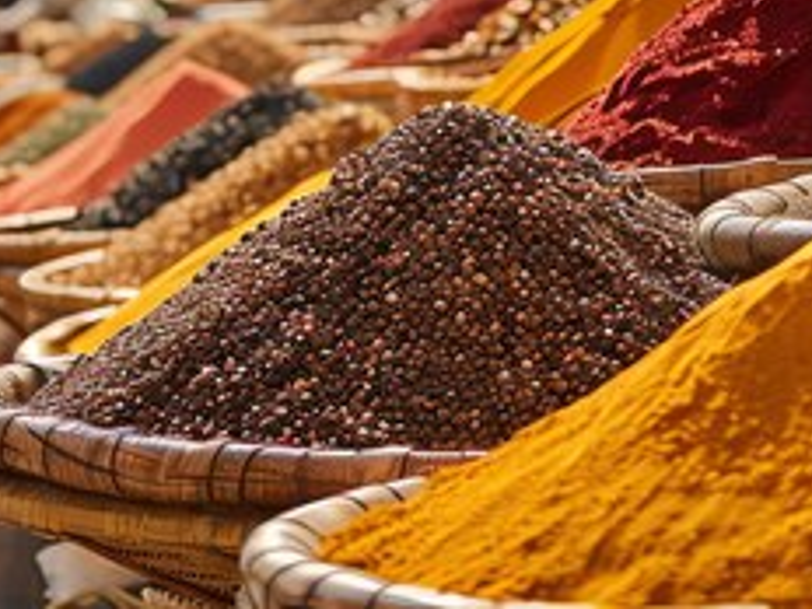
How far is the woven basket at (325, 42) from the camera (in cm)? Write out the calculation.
Edges: (278, 40), (382, 33)
Real size ~ 15.9 cm
Apparent size = sqrt((382 - 278)**2 + (40 - 33)**2) = 104 px
Focal length ~ 4160 px
Depth = focal length * real size / apparent size = 4160 * 15.9 / 104 = 636.0 cm
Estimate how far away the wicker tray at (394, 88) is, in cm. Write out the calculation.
Edges: (296, 78), (489, 78)
Real size ~ 23.1 cm
Apparent size = 489 - 296 = 193 px
Depth = focal length * real size / apparent size = 4160 * 23.1 / 193 = 497.9 cm
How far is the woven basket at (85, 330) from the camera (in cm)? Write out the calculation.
Edges: (14, 361), (149, 299)
Real size ~ 13.2 cm
Apparent size = sqrt((149 - 14)**2 + (361 - 299)**2) = 149 px
Depth = focal length * real size / apparent size = 4160 * 13.2 / 149 = 368.5 cm
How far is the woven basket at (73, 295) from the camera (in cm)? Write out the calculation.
Edges: (23, 317), (139, 285)
Real size ~ 12.1 cm
Apparent size = sqrt((139 - 23)**2 + (317 - 285)**2) = 120 px
Depth = focal length * real size / apparent size = 4160 * 12.1 / 120 = 419.5 cm
